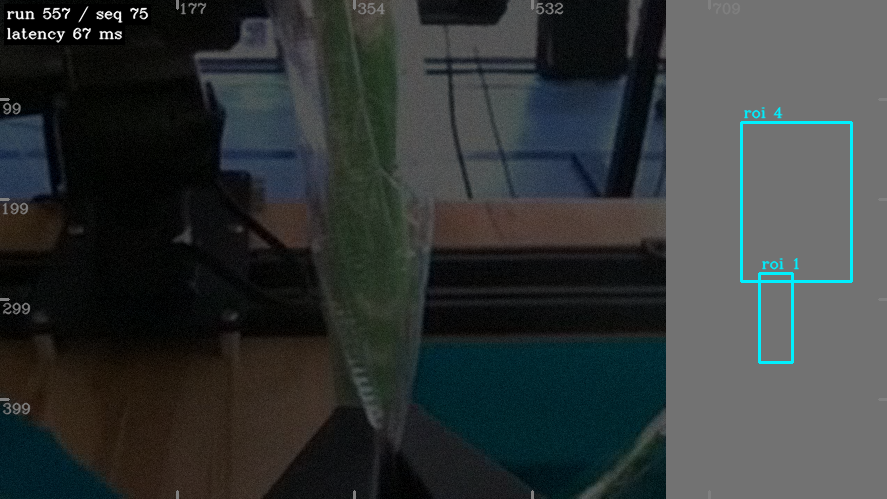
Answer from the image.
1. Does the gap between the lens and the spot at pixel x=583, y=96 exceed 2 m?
Yes
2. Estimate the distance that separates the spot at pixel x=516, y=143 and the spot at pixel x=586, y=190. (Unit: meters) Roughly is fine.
0.4 m
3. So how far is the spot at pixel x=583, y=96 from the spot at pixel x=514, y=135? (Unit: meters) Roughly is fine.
0.5 m
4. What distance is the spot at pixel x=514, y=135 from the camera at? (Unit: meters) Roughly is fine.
3.1 m
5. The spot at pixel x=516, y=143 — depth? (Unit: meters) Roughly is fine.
3.1 m
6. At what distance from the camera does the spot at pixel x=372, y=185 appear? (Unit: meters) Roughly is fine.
0.1 m
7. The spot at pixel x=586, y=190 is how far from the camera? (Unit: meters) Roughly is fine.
2.8 m
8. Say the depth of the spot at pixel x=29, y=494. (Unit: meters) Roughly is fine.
0.4 m
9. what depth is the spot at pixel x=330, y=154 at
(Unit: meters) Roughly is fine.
0.1 m
